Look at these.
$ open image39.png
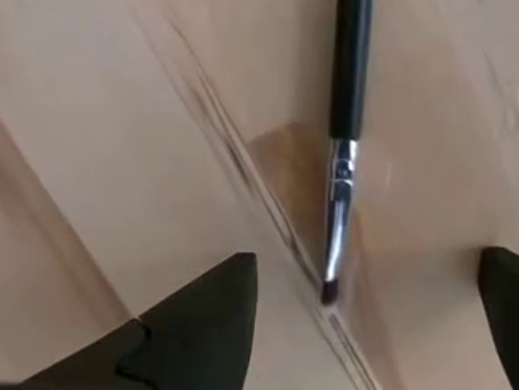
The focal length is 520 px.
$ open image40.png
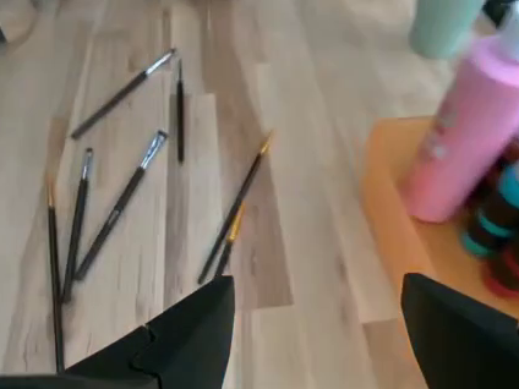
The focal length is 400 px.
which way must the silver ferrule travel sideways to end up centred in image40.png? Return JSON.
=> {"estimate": "right"}
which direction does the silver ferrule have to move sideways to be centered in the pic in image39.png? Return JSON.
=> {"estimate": "left"}
